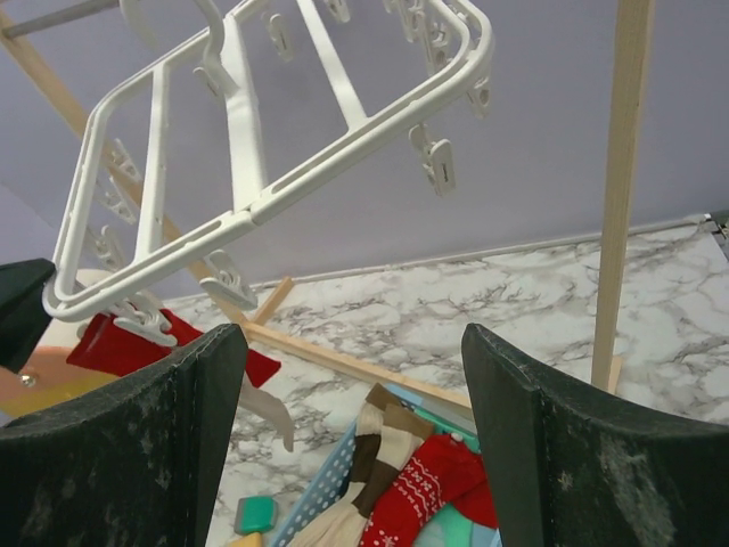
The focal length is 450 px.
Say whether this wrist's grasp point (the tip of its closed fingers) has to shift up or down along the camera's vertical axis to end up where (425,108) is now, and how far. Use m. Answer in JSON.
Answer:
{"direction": "up", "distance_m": 0.113}

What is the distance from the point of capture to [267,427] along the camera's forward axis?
0.699 meters

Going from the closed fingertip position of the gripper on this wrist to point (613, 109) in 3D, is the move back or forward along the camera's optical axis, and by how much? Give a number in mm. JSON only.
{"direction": "forward", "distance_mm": 62}

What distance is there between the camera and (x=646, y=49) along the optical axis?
19.0cm

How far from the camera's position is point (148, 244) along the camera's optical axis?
30.8 centimetres

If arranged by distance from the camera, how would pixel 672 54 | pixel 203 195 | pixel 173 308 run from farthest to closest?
pixel 173 308
pixel 203 195
pixel 672 54

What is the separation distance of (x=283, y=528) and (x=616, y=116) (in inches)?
20.09

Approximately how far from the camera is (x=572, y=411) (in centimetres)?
7.3

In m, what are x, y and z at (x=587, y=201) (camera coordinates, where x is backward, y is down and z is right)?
(-0.719, -0.123, 0.355)

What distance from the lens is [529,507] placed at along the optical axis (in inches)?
3.42

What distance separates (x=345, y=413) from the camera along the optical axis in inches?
26.46

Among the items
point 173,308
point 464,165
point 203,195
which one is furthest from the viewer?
point 173,308

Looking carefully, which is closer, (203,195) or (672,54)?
(672,54)

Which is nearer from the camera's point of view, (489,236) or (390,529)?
(390,529)

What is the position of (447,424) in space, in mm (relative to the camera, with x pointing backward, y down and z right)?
(-531, 176, 94)

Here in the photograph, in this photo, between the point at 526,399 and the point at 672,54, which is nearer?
the point at 526,399

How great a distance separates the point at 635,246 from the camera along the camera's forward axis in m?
0.709

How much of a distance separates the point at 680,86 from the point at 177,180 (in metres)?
0.766

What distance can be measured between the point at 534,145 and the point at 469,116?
0.358 ft

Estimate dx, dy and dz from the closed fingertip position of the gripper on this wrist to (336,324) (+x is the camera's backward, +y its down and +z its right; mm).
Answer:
(-652, 65, -50)

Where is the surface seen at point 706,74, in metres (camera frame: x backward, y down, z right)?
(-0.562, -0.257, 0.432)

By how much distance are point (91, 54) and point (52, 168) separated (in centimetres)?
26.5

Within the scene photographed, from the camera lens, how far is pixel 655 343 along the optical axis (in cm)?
59.3

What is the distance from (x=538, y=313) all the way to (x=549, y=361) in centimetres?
8.7

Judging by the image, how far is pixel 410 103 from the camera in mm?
250

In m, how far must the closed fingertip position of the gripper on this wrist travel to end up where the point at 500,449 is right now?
0.061

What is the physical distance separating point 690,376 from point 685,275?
0.560ft
